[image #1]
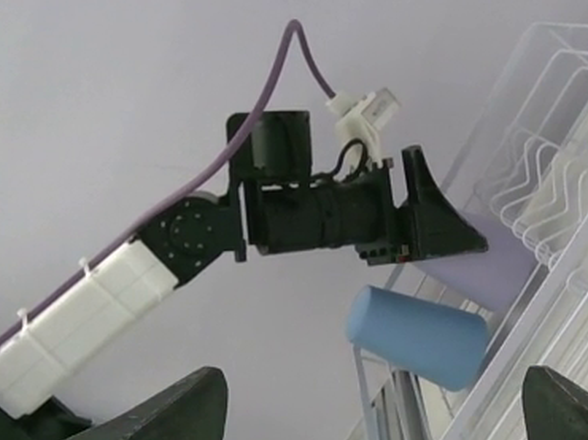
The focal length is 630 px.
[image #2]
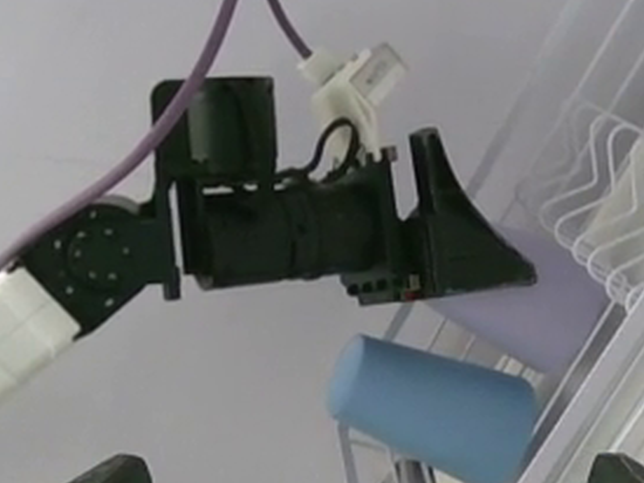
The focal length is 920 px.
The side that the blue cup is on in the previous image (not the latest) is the right.
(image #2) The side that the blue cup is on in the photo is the right.
